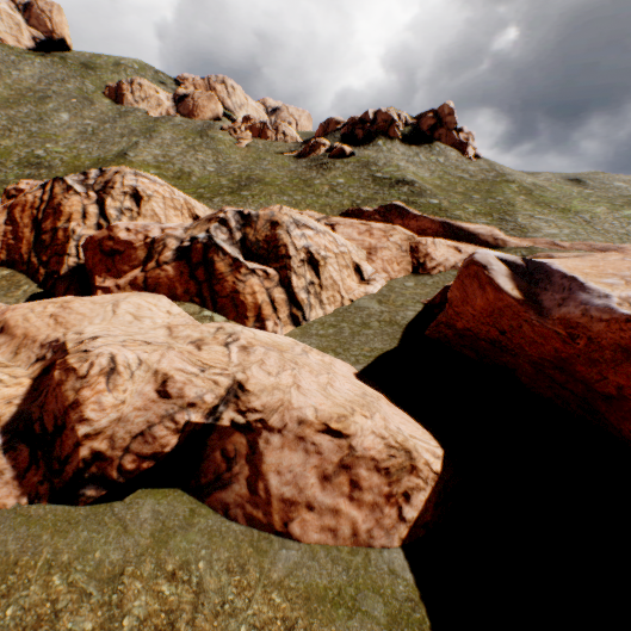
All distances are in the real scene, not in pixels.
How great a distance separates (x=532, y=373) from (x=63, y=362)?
62.4ft

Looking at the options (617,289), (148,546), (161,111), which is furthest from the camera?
(161,111)

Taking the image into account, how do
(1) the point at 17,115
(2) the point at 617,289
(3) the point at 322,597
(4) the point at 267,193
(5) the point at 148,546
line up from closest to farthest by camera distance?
(3) the point at 322,597
(5) the point at 148,546
(2) the point at 617,289
(4) the point at 267,193
(1) the point at 17,115

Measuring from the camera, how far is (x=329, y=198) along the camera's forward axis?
50.1 meters

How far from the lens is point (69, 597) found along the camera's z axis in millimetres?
9478

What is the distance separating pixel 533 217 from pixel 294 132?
183ft

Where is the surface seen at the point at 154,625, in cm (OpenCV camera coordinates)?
(-409, 786, 912)

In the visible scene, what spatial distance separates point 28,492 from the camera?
11.6 meters

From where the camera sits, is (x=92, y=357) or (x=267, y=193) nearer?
(x=92, y=357)

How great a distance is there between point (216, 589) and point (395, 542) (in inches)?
209

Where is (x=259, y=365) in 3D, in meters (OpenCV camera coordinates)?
(-2.22, 1.98, 14.76)

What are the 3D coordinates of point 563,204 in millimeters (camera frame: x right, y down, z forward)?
(29556, -13157, 47615)

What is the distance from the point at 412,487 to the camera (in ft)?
39.0

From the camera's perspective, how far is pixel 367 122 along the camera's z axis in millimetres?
70187

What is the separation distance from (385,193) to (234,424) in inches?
1744

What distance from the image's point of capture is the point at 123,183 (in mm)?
31208

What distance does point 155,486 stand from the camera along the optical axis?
12510 millimetres

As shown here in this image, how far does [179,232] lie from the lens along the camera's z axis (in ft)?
80.7

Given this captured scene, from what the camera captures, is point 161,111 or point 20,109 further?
point 161,111

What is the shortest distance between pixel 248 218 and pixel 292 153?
5297cm

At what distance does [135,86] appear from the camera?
81.0 metres

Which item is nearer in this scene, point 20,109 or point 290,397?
point 290,397

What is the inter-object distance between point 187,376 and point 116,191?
78.6 feet
